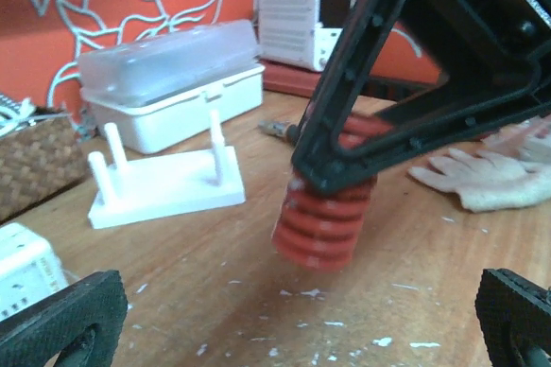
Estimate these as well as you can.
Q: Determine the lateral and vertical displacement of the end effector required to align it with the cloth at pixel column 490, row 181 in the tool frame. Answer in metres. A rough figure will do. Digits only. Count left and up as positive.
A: [-0.20, -0.12]
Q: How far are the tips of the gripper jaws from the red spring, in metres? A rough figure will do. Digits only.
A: 0.03
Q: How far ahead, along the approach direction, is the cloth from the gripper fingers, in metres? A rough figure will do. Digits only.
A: 0.28
